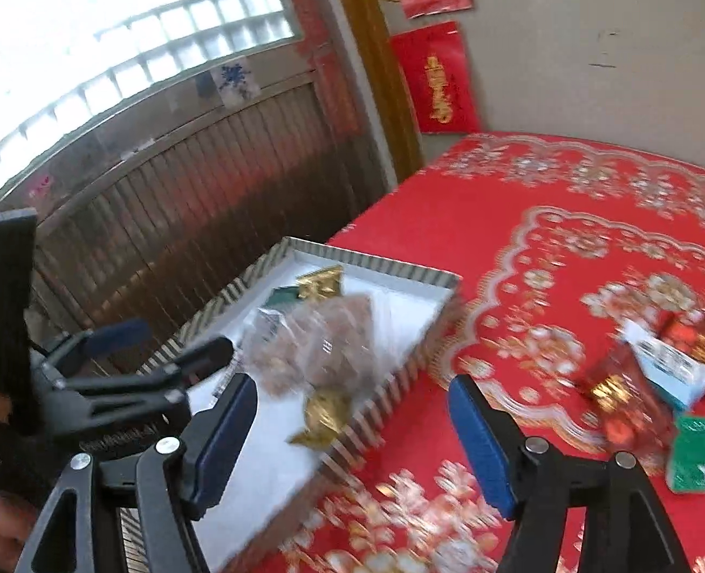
(1) what is distance of the surface at (333, 397) to the camera
No need to be exact.
Solution: ~23 centimetres
(2) Is the red-clothed bench seen at (544, 206) nearer the camera than the surface at (298, 320), or is it the reverse?
Solution: The surface at (298, 320)
(3) Which is farther away in this picture, the surface at (462, 263) or the surface at (195, 172)?
Solution: The surface at (195, 172)
(4) Estimate the distance from the camera to the surface at (246, 518). No need to be exact.
Solution: ~18 centimetres
